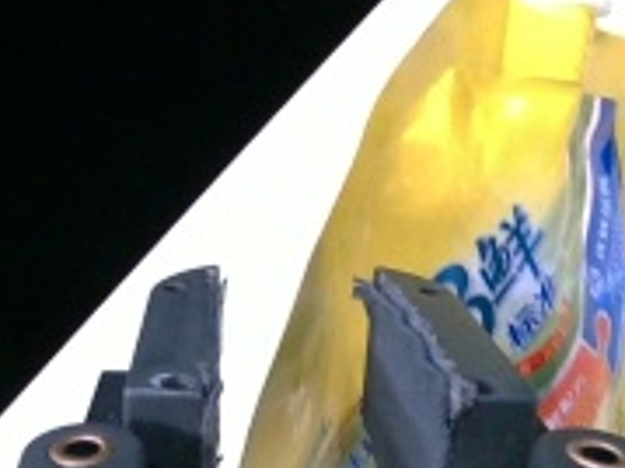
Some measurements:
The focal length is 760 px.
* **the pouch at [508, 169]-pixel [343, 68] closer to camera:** the pouch at [508, 169]
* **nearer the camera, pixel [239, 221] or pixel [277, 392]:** pixel [277, 392]
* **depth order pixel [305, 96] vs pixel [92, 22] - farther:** pixel [92, 22]
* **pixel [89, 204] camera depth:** 107.2 cm
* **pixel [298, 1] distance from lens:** 122.2 cm
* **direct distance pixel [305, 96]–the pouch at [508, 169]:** 38.5 cm
